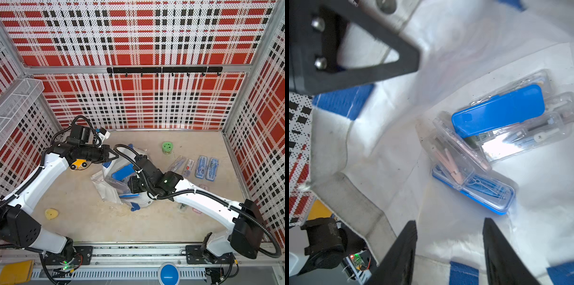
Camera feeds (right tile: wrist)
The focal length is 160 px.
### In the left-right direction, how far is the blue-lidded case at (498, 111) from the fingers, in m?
0.090 meters right.

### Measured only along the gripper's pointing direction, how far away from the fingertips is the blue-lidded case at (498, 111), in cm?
20.7 centimeters.

